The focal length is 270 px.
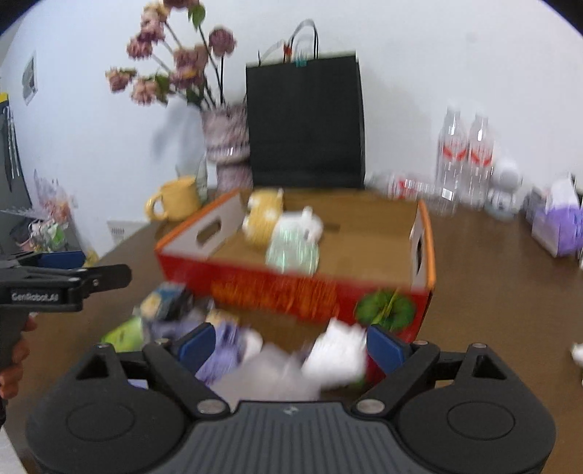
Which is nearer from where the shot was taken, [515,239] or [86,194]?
[515,239]

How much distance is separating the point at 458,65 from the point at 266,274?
0.614 meters

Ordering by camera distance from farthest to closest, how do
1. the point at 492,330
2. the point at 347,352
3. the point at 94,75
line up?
the point at 94,75, the point at 492,330, the point at 347,352

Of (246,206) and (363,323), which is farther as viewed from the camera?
(246,206)

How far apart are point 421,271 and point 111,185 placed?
1.252 m

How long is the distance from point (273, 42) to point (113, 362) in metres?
0.732

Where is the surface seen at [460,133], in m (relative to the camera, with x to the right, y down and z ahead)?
(0.366, -0.282, 0.456)

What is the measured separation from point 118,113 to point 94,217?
2.206ft

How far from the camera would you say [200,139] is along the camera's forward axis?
74.0 cm

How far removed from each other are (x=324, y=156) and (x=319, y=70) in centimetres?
18.8

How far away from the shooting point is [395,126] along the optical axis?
0.543 m

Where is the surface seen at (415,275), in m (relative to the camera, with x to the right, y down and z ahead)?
(0.151, 0.015, 0.308)

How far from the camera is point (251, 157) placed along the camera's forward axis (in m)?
0.586

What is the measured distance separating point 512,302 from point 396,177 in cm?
36.1

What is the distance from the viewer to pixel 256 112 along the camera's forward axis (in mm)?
528

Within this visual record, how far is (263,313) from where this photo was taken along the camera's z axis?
31.1 cm

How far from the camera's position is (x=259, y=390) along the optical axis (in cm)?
18.4

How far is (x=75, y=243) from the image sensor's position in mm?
1417

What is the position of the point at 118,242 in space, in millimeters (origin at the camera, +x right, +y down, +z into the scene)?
(-901, -108, 1197)

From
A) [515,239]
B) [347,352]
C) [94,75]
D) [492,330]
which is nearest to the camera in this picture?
[347,352]

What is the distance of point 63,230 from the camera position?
1.286 meters

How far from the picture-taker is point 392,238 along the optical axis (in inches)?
16.77
